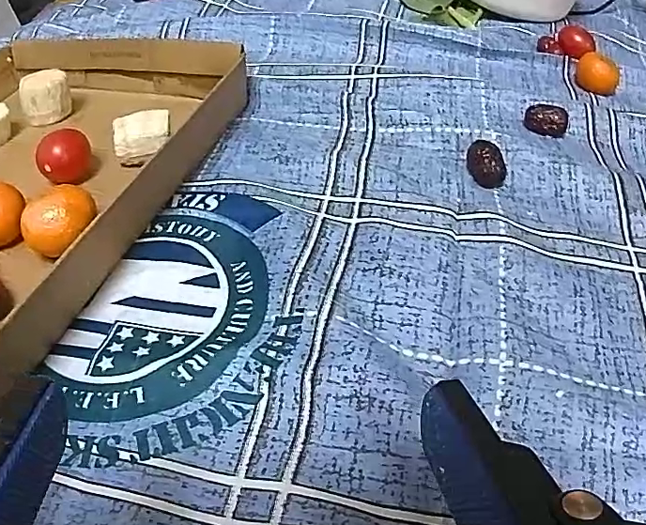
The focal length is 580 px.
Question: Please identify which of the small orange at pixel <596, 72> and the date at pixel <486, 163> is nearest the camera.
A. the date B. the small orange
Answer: A.

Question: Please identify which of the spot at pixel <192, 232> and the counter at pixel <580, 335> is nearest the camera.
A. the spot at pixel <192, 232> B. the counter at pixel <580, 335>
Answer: B.

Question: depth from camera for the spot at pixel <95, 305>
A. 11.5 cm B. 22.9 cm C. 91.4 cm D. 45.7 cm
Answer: B.

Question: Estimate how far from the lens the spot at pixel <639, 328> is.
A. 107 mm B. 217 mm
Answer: B.

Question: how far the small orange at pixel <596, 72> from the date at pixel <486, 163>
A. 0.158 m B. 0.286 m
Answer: A.

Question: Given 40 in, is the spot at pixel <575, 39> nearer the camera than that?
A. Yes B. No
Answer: A.

